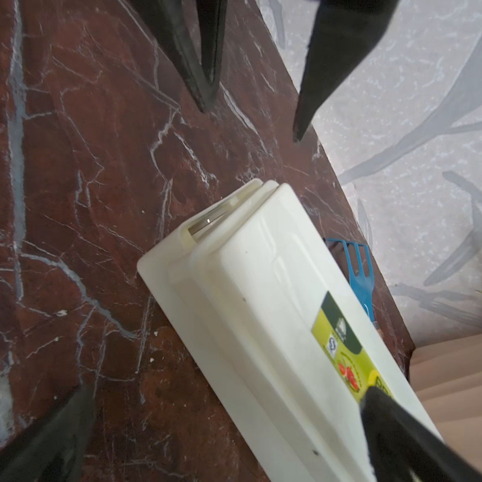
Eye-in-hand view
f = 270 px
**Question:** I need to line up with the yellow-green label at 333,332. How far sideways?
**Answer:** 5.7 centimeters right

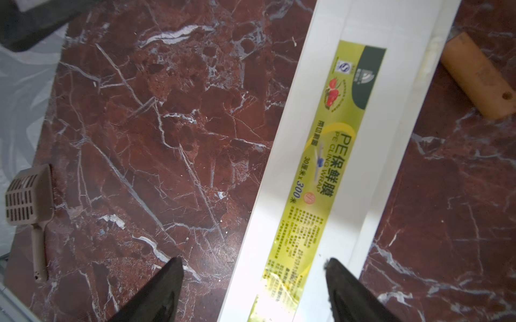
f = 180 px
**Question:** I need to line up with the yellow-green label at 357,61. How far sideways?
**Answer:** 8.1 centimeters right

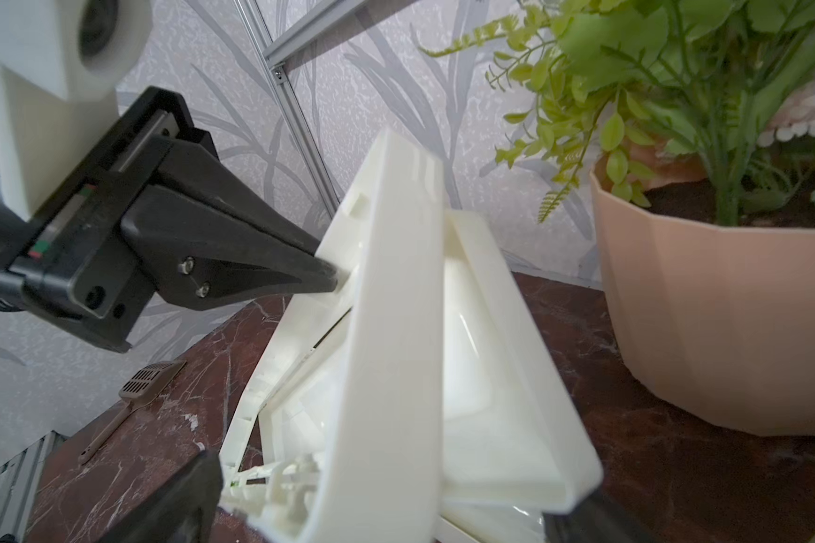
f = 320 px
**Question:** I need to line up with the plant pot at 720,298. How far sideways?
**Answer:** 19.5 centimeters right

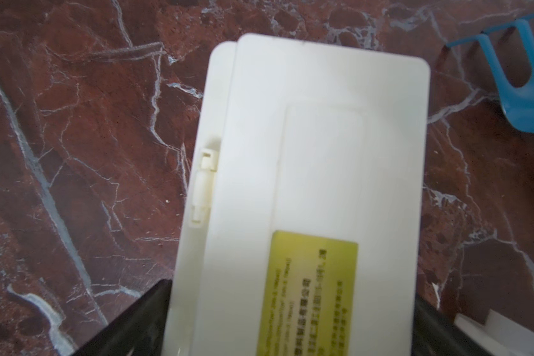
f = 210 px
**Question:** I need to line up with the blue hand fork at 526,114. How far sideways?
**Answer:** 17.9 centimeters right

